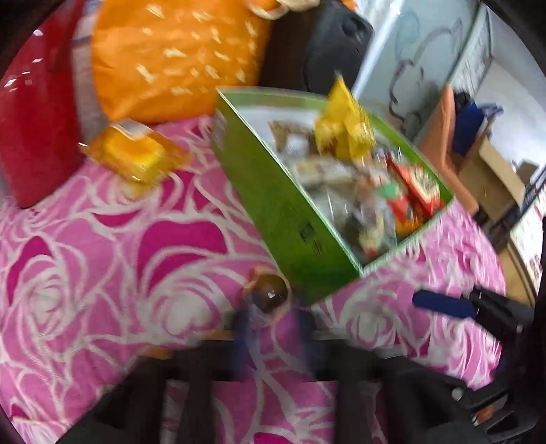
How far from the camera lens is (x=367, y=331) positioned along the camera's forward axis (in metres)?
0.14

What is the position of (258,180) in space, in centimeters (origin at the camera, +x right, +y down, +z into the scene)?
(-1.0, -3.0, 15.1)

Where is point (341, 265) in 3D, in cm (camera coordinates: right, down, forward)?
(3.5, 2.2, 10.3)

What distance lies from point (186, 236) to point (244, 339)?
102mm

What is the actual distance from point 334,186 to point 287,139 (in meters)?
0.09

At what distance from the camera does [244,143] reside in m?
0.16

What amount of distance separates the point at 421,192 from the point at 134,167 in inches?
11.45

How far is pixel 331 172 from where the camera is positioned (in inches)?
4.91

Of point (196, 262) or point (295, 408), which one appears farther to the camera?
point (196, 262)

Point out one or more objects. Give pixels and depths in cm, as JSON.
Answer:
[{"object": "small brown wrapped sweet", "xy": [269, 294], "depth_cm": 13.8}]

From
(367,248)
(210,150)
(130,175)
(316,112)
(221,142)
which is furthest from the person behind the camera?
(316,112)

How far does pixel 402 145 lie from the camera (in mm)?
286

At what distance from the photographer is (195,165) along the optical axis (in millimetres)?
205

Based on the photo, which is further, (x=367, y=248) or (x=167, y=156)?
(x=167, y=156)

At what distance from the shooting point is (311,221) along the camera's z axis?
11.4cm

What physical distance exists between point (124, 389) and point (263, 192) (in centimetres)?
14.0

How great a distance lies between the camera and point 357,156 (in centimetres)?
15.5

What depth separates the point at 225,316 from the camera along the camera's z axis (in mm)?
123
